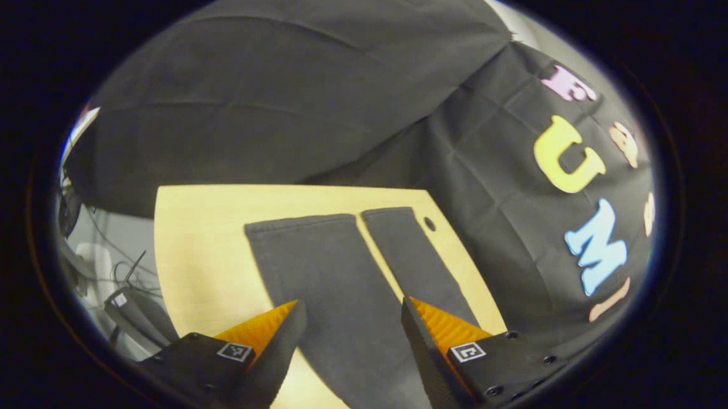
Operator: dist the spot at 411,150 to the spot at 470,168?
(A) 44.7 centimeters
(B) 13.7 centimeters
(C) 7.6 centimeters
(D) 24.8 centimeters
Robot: A
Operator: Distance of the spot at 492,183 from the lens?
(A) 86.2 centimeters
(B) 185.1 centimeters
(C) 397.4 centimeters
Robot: A
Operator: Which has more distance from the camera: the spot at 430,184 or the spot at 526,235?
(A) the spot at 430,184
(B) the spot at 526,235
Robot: A
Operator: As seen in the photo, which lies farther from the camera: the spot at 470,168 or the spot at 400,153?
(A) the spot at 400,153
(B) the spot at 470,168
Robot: A
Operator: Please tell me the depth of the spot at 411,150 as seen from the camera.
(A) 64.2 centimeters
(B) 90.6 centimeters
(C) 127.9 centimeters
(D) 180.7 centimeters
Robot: C
